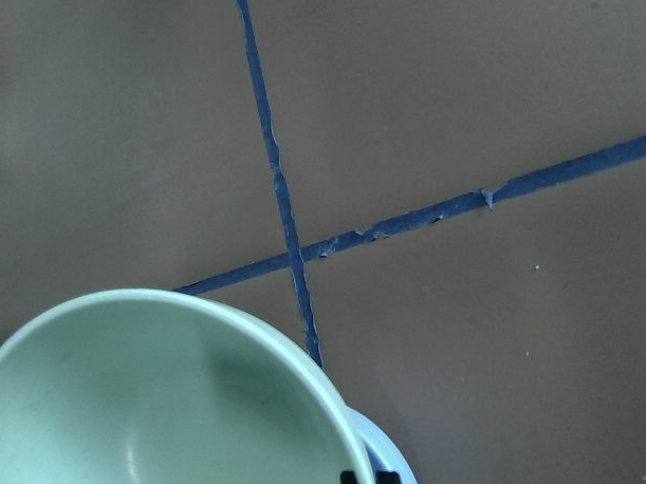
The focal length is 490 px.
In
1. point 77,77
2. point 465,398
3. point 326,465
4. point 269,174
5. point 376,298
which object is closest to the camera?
point 326,465

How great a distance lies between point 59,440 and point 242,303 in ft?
0.527

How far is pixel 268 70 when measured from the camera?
1.128 ft

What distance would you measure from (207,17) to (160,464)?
1.045 ft

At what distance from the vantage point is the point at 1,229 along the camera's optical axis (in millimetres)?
525

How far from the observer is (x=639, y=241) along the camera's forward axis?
22.5 centimetres

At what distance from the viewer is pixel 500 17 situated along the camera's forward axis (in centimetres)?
26.3

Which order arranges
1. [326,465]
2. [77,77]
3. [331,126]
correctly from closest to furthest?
[326,465], [331,126], [77,77]

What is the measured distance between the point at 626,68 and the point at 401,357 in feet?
0.614

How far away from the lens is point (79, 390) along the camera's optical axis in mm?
195

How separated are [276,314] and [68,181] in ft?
0.888

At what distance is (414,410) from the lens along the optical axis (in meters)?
0.276

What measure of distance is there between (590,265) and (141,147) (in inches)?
13.53

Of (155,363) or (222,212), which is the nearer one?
(155,363)

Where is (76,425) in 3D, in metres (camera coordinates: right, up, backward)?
(-0.099, -0.073, -0.197)

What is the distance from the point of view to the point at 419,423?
274 mm

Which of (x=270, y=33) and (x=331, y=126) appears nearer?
(x=331, y=126)

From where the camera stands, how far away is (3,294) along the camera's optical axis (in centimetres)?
51.4

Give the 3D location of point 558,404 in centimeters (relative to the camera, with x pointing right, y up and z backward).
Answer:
(11.5, -7.9, -23.9)

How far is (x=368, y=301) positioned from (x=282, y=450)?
0.119 meters

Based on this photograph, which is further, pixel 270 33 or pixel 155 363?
pixel 270 33

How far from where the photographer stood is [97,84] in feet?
1.467

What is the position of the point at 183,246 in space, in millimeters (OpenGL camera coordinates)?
(-107, -4, -377)
